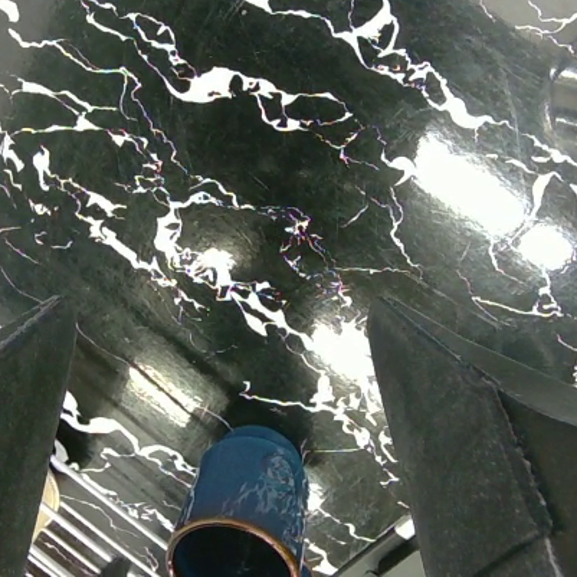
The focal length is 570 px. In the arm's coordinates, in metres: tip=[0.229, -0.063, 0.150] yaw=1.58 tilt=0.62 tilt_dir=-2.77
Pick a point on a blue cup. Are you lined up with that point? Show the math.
Blue cup: at (243, 491)
Spot straight below the gripper: (292, 196)
Error right in the picture ~ -0.013 m
Error up in the picture ~ -0.134 m
Picture right, in the arm's axes = (cos(yaw), sin(yaw)) = (cos(1.58), sin(1.58)) = (-0.009, 1.000)
Picture up, in the arm's axes = (-sin(yaw), cos(yaw)) = (-1.000, -0.009)
Move = error right * picture right + error up * picture up = -0.013 * (-0.009, 1.000) + (-0.134) * (-1.000, -0.009) = (0.134, -0.012) m
Goal = tip + move = (0.229, -0.063) + (0.134, -0.012) = (0.363, -0.075) m
Length of the move = sqrt(0.134**2 + (-0.012)**2) = 0.135 m
Lined up (within 0.02 m)? 0.135 >= 0.02, so no
